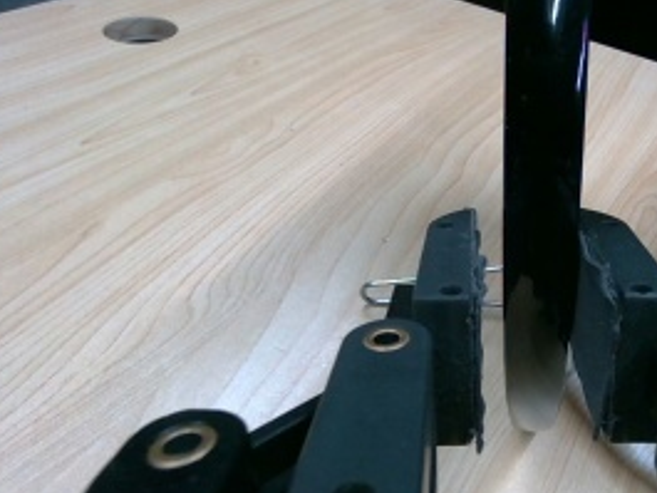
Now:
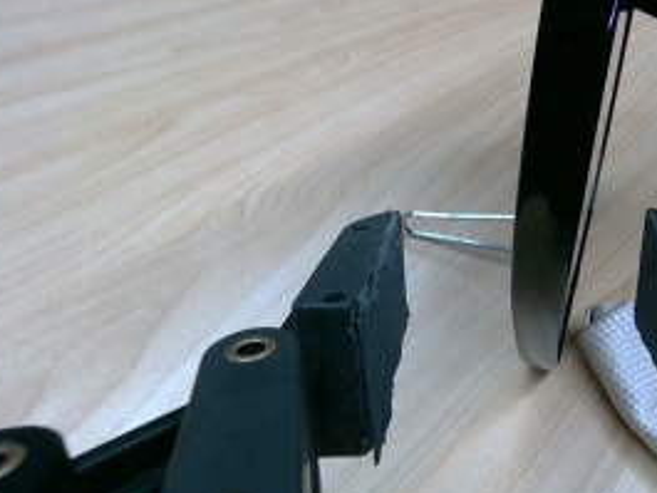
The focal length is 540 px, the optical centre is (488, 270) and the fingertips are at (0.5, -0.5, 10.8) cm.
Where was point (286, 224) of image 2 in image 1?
[240, 316]
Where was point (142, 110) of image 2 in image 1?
[59, 215]
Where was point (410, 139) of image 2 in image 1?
[353, 200]
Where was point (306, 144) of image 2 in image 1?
[245, 224]
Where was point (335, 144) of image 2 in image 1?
[277, 219]
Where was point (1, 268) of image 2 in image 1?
out of view
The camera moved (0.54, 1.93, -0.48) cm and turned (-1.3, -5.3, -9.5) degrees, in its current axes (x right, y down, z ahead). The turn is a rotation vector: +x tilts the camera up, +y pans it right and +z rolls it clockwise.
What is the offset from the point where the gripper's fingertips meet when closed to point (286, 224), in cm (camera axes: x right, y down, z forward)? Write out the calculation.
Same point in image 1: (240, 316)
Lens distortion: small
Without the rotation = (240, 316) rotated by (1.3, 5.3, 9.5) degrees = (295, 266)
Shift in y = 266 - 224 = 42 px
Pixels from centre = 266 - 270 = -4 px
Depth = (focal length * move down - pixels from centre * move ahead) / shift = (540 * 1.93 - (-4) * (-0.48)) / 42 = (1042.2 - 1.92) / 42 = 1040.28 / 42 = 24.8 cm
Right of the camera = (x - centre x) * depth / focal length = (286 - 488) * 24.8 / 540 = -9.3 cm
Down from the camera = (y - centre y) * depth / focal length = (224 - 270) * 24.8 / 540 = -2.1 cm
From the fingertips = (right, down, depth) - fingertips = (-9.3, -2.1, 24.8) - (0.5, -0.5, 10.8) = (-9.8, -1.6, 14.0) cm
Is that point where the fingertips would close? no
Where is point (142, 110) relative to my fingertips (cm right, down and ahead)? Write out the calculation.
Same point in image 1: (59, 215)
Lens distortion: small
Without the rotation = (59, 215) rotated by (1.3, 5.3, 9.5) degrees = (148, 145)
Shift in y = 145 - 110 = 35 px
Pixels from centre = 145 - 270 = -125 px
Depth = (focal length * move down - pixels from centre * move ahead) / shift = (540 * 1.93 - (-125) * (-0.48)) / 35 = (1042.2 - 60) / 35 = 982.2 / 35 = 28.1 cm
Right of the camera ~ -18.2 cm
Down from the camera ~ -8.4 cm
From the fingertips = (right, down, depth) - fingertips = (-18.2, -8.4, 28.1) - (0.5, -0.5, 10.8) = (-18.7, -7.9, 17.3) cm
Is that point where the fingertips would close? no
